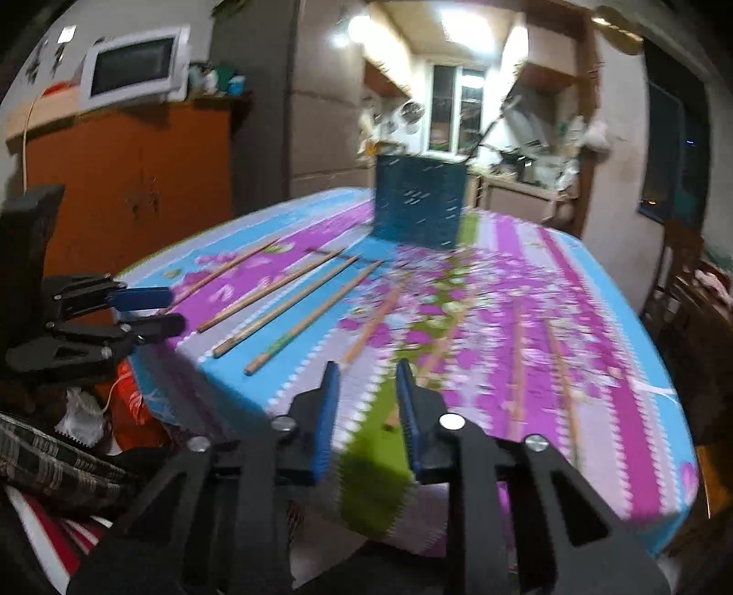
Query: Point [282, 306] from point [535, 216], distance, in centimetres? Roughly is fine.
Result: 179 cm
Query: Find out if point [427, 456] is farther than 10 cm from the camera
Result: No
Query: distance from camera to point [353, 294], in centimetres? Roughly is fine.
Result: 30 cm
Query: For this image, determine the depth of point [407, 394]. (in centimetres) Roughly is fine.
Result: 9 cm
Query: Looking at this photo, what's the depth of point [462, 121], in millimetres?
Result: 2980 mm
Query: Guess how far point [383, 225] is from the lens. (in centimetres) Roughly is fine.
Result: 44 cm
